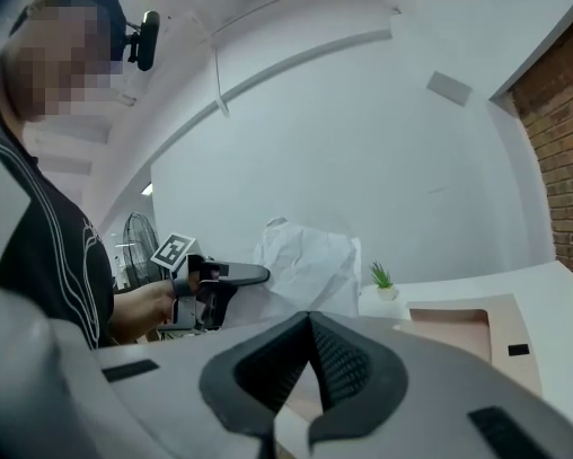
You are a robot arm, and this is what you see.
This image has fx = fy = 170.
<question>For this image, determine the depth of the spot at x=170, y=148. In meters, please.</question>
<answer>Around 1.266 meters</answer>
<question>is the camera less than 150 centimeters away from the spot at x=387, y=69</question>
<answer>Yes</answer>
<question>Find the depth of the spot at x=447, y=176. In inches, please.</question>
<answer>Around 22.1 inches</answer>
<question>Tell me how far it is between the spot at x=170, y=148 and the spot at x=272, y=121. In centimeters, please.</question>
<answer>Around 98.9 centimeters</answer>
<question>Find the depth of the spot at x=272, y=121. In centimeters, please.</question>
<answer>Around 88.8 centimeters</answer>
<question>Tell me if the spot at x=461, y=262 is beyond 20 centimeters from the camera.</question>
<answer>Yes</answer>
